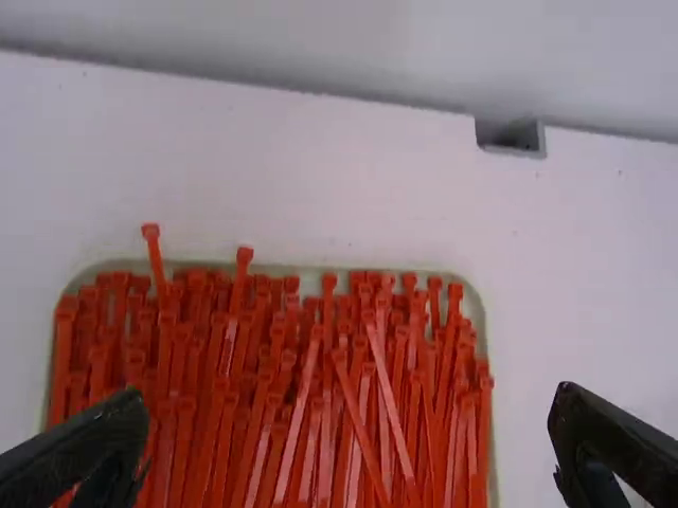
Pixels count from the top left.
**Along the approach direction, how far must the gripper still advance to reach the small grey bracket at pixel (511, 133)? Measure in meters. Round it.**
0.32 meters.

